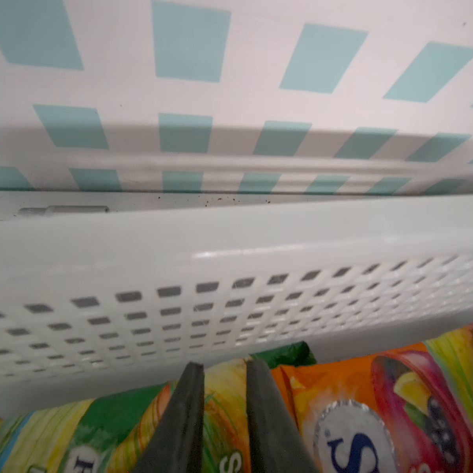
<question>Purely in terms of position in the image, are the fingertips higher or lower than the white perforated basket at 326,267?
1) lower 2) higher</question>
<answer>1</answer>
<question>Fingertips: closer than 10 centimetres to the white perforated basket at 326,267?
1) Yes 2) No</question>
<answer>1</answer>
